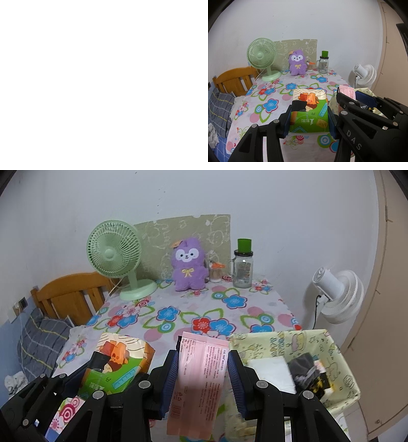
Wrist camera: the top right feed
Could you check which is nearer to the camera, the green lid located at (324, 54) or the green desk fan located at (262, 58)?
The green desk fan
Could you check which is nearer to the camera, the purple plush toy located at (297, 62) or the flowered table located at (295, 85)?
The flowered table
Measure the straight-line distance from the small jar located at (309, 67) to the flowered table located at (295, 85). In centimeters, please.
25.2 cm
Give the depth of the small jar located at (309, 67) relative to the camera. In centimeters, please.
64.3 cm
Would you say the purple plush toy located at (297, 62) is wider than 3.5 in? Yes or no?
Yes
